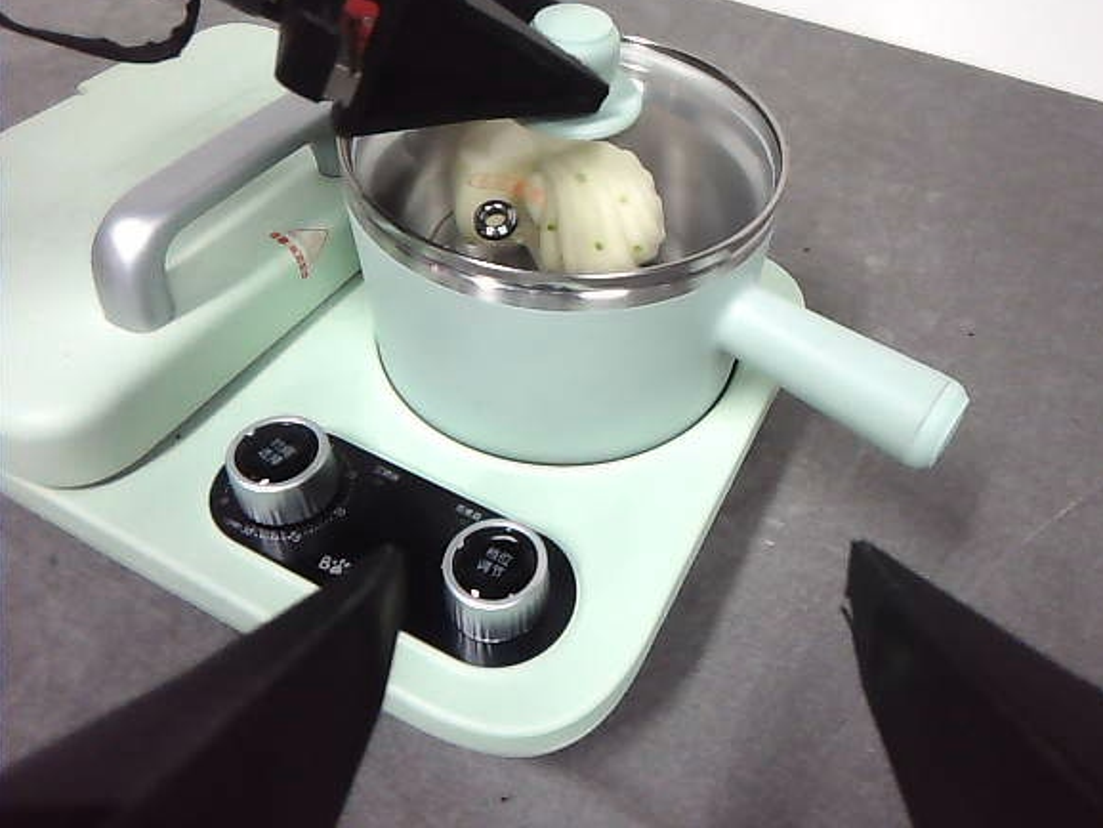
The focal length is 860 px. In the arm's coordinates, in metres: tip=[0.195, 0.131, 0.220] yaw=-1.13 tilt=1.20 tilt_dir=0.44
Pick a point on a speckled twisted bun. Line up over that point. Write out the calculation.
Speckled twisted bun: pixel (592, 199)
Spot straight below the gripper: below the image
Offset right in the image ≈ -0.011 m
Offset up in the image ≈ 0.197 m
Image right, in the arm's axes = (cos(yaw), sin(yaw)) = (cos(-1.13), sin(-1.13)) = (0.427, -0.904)
Image up, in the arm's axes = (-sin(yaw), cos(yaw)) = (0.904, 0.427)
Move = offset right × image right + offset up × image up = -0.011 × (0.427, -0.904) + 0.197 × (0.904, 0.427) = (0.173, 0.094) m
New position = tip + move = (0.195, 0.131) + (0.173, 0.094) = (0.368, 0.225) m
Length of the move = √(0.173² + 0.094²) = 0.197 m
Lined up already (within 0.02 m)? 0.197 ≥ 0.02, so no
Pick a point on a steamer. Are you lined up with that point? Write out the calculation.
Steamer: pixel (554, 340)
Spot straight below the gripper: below the image
Offset right in the image ≈ -0.021 m
Offset up in the image ≈ 0.136 m
Image right, in the arm's axes = (cos(yaw), sin(yaw)) = (cos(-1.13), sin(-1.13)) = (0.427, -0.904)
Image up, in the arm's axes = (-sin(yaw), cos(yaw)) = (0.904, 0.427)
Move = offset right × image right + offset up × image up = -0.021 × (0.427, -0.904) + 0.136 × (0.904, 0.427) = (0.114, 0.077) m
New position = tip + move = (0.195, 0.131) + (0.114, 0.077) = (0.309, 0.208) m
Length of the move = √(0.114² + 0.077²) = 0.138 m
Lined up (within 0.02 m)? 0.138 ≥ 0.02, so no
